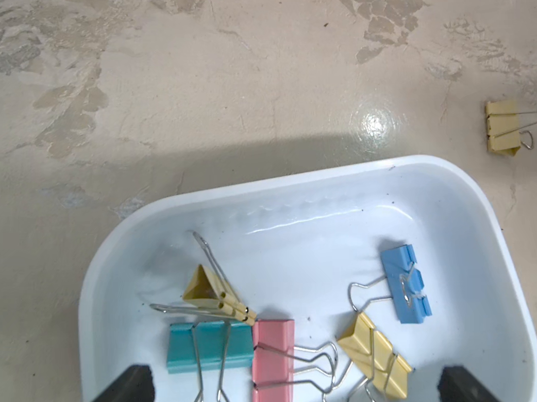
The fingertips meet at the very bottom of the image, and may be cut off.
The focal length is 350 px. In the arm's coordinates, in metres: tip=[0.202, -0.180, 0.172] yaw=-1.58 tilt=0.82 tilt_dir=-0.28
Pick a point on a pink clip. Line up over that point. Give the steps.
Pink clip: pixel (272, 331)
Spot straight below the gripper: (242, 340)
Error right in the image ≈ 0.019 m
Error up in the image ≈ 0.004 m
Image right, in the arm's axes = (cos(yaw), sin(yaw)) = (cos(-1.58), sin(-1.58)) = (-0.009, -1.000)
Image up, in the arm's axes = (-sin(yaw), cos(yaw)) = (1.000, -0.009)
Move = error right × image right + error up × image up = 0.019 × (-0.009, -1.000) + 0.004 × (1.000, -0.009) = (0.004, -0.019) m
Goal = tip + move = (0.202, -0.180) + (0.004, -0.019) = (0.206, -0.199) m
Length of the move = √(0.004² + (-0.019)²) = 0.019 m
Lined up before the move (within 0.02 m)? 0.019 < 0.02, so yes
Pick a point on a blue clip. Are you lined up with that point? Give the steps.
Blue clip: pixel (403, 276)
Spot straight below the gripper: (242, 340)
Error right in the image ≈ 0.113 m
Error up in the image ≈ 0.038 m
Image right, in the arm's axes = (cos(yaw), sin(yaw)) = (cos(-1.58), sin(-1.58)) = (-0.009, -1.000)
Image up, in the arm's axes = (-sin(yaw), cos(yaw)) = (1.000, -0.009)
Move = error right × image right + error up × image up = 0.113 × (-0.009, -1.000) + 0.038 × (1.000, -0.009) = (0.037, -0.113) m
Goal = tip + move = (0.202, -0.180) + (0.037, -0.113) = (0.239, -0.293) m
Length of the move = √(0.037² + (-0.113)²) = 0.119 m
Lined up (within 0.02 m)? 0.119 ≥ 0.02, so no
